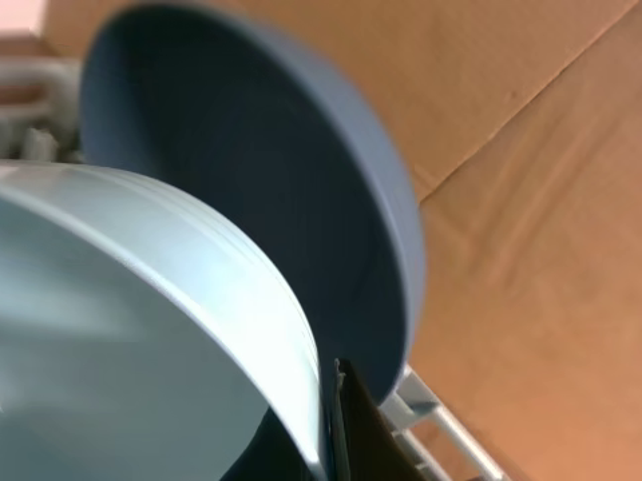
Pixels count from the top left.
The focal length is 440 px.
1. Relative to the spot at pixel 118,432, how far back does the spot at pixel 412,405 sit?
19.0 cm
2. Need the closer of the spot at pixel 519,195 and the spot at pixel 452,361 to the camera.
the spot at pixel 519,195
3. From the camera's point of view, is the spot at pixel 443,319 more than 60 cm away?
nope
4. is the spot at pixel 39,372 more distant from the lens than the spot at pixel 554,317
nope
